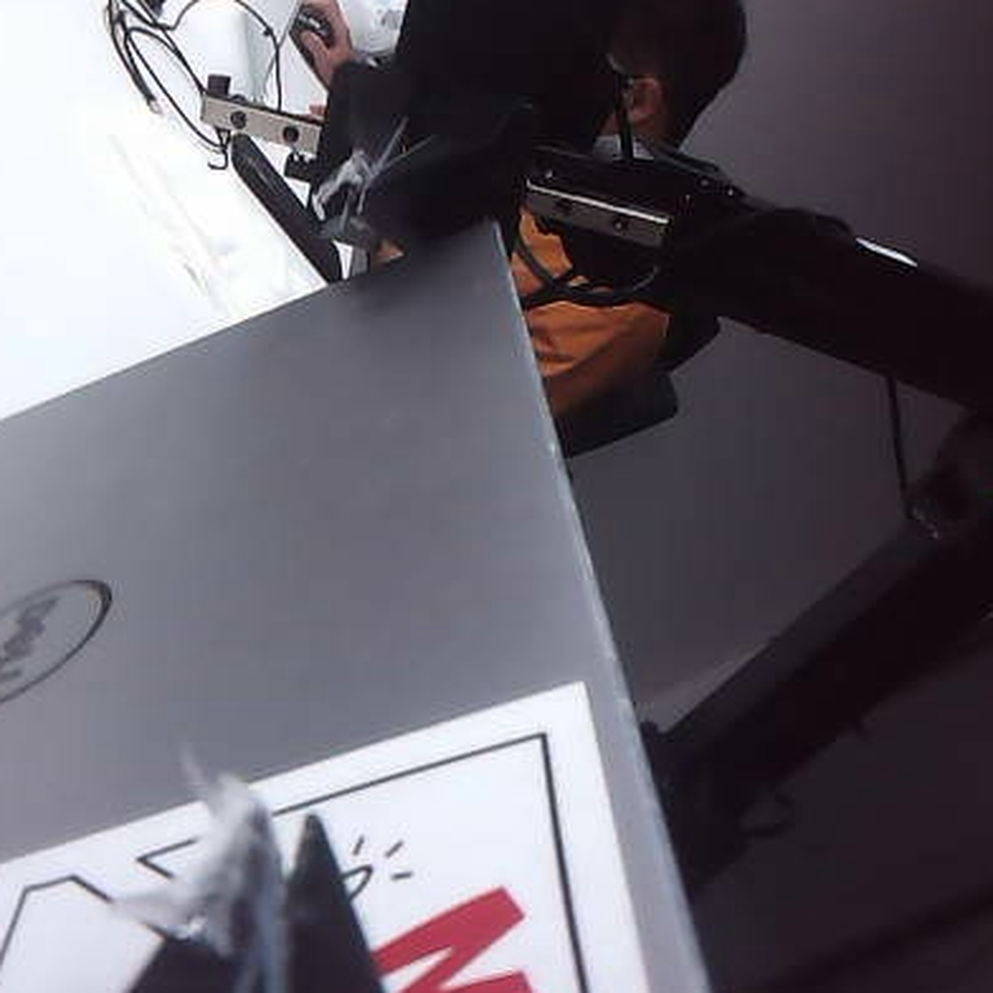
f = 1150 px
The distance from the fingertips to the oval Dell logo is 15 cm.
